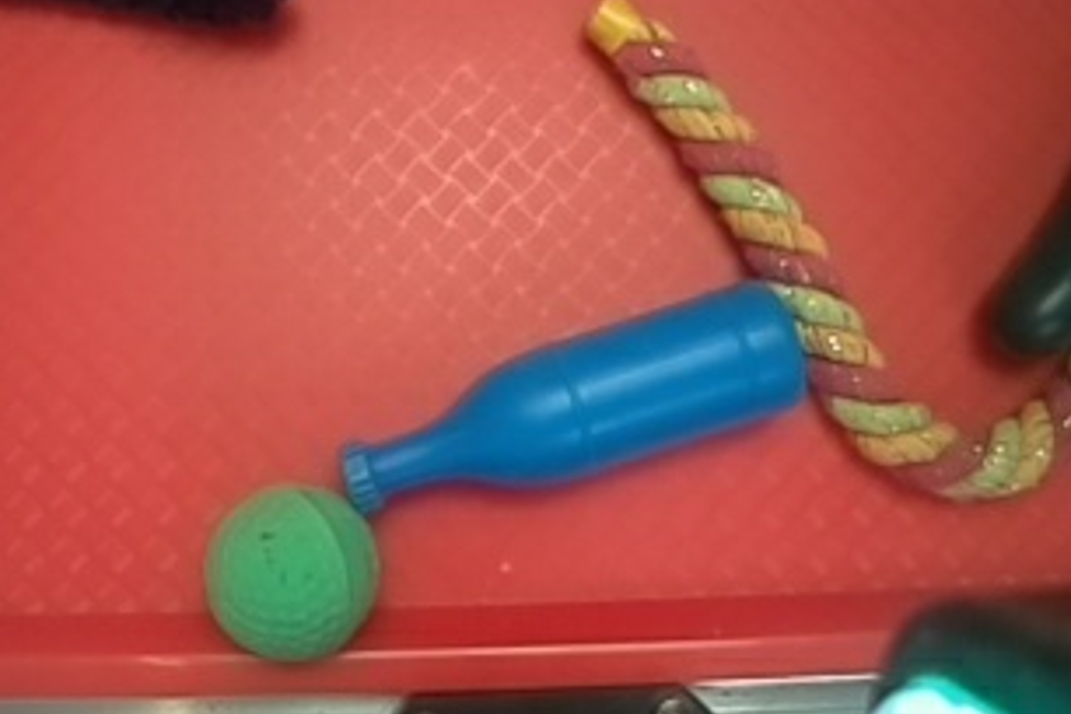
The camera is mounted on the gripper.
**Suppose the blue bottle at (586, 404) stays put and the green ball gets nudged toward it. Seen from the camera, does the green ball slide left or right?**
right

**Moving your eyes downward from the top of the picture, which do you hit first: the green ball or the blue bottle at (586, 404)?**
the blue bottle

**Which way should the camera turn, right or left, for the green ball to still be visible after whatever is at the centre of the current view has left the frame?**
left

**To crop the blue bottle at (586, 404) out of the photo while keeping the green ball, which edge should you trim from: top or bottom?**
top

